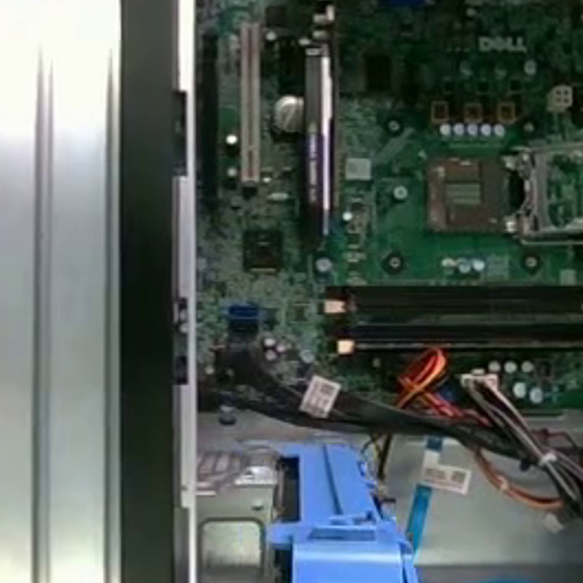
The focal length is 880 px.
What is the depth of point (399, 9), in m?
0.478
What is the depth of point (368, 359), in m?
0.465
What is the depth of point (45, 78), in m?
0.487
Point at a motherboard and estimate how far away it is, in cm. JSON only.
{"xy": [425, 177], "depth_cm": 47.6}
